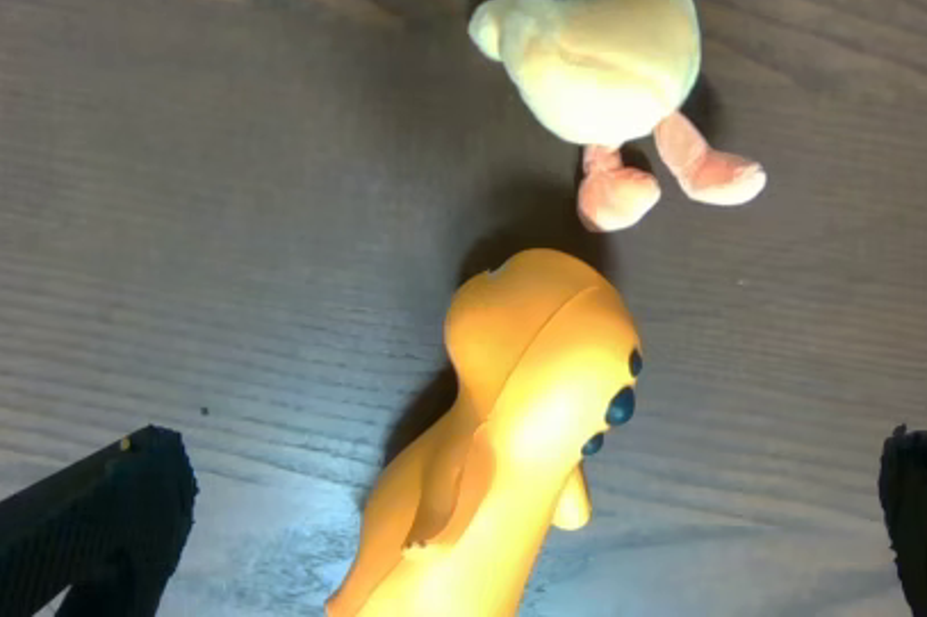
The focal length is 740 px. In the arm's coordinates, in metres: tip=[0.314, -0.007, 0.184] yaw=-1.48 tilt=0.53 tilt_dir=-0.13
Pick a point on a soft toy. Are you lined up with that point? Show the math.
Soft toy: at (593, 35)
Going straight down, the gripper lands at: (468, 337)
Error right in the image: about 0.037 m
Error up in the image: about 0.097 m
Image right, in the arm's axes = (cos(yaw), sin(yaw)) = (cos(-1.48), sin(-1.48)) = (0.091, -0.996)
Image up, in the arm's axes = (-sin(yaw), cos(yaw)) = (0.996, 0.091)
Move = error right * image right + error up * image up = 0.037 * (0.091, -0.996) + 0.097 * (0.996, 0.091) = (0.100, -0.028) m
Goal = tip + move = (0.314, -0.007) + (0.100, -0.028) = (0.414, -0.035) m
Distance to move = sqrt(0.100^2 + (-0.028)^2) = 0.104 m
Lined up (within 0.02 m)? 0.104 >= 0.02, so no
